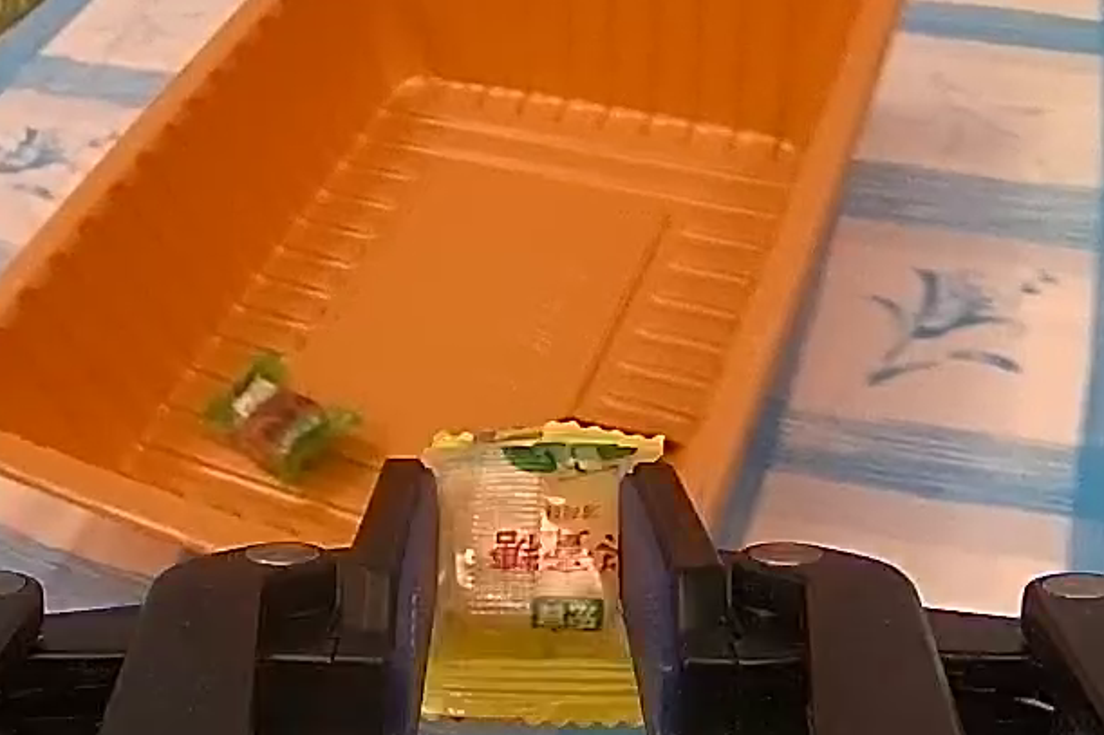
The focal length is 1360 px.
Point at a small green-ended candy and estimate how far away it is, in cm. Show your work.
Pixel: (279, 416)
Opposite edges: (231, 383), (336, 461)
Span in pixels = √((336 - 231)² + (461 - 383)²) = 131 px
Real span ≈ 3.9 cm
Depth = focal length × real span / span in pixels = 1360 × 3.9 / 131 = 40.5 cm
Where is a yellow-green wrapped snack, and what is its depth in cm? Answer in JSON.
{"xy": [535, 569], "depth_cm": 12.9}
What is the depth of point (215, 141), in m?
0.44
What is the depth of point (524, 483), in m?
0.14
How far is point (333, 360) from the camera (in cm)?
41.8
